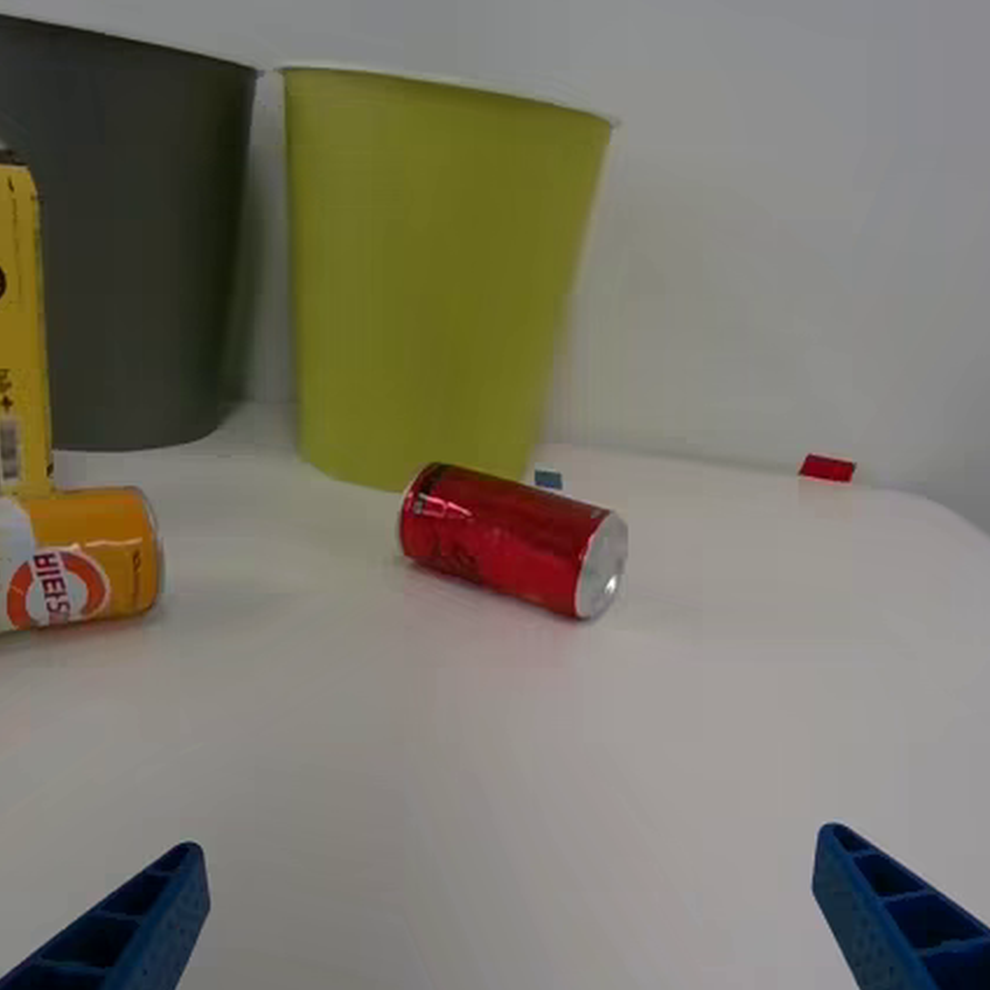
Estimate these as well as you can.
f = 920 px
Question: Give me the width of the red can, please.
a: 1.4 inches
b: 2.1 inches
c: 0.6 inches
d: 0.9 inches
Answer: b

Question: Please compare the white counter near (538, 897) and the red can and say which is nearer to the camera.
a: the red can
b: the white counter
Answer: b

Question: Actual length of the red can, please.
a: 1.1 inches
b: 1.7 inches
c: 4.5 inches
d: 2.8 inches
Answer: c

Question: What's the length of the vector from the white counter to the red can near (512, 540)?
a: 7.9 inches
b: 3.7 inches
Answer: a

